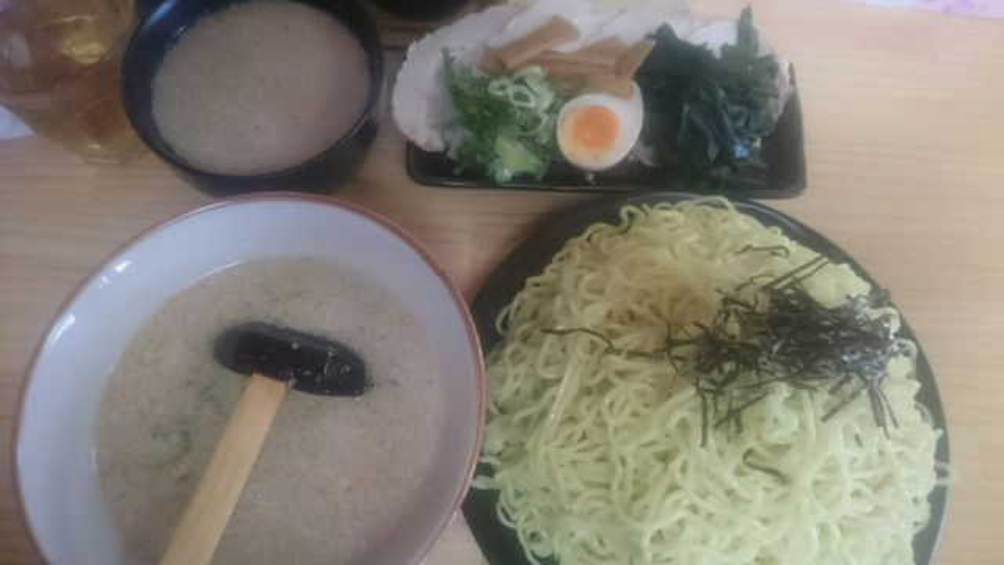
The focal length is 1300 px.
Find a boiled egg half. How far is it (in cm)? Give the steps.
Position in the image: (600, 129)
Opposite edges: (562, 153), (640, 102)
Size in the image = sqrt((640 - 562)^2 + (153 - 102)^2) = 93 px
Real size: about 4.8 cm
Depth = focal length * real size / size in the image = 1300 * 4.8 / 93 = 67.1 cm
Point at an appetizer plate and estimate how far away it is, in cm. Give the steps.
Position in the image: (637, 173)
Opposite edges: (411, 179), (803, 157)
Size in the image = sqrt((803 - 411)^2 + (179 - 157)^2) = 393 px
Real size: about 20.8 cm
Depth = focal length * real size / size in the image = 1300 * 20.8 / 393 = 68.8 cm
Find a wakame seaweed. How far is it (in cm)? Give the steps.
Position in the image: (709, 107)
Opposite edges: (706, 47), (712, 185)
Size in the image = sqrt((712 - 706)^2 + (185 - 47)^2) = 138 px
Real size: about 7.3 cm
Depth = focal length * real size / size in the image = 1300 * 7.3 / 138 = 68.8 cm
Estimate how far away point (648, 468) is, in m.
0.575
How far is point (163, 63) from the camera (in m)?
0.653
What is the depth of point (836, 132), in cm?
70.9
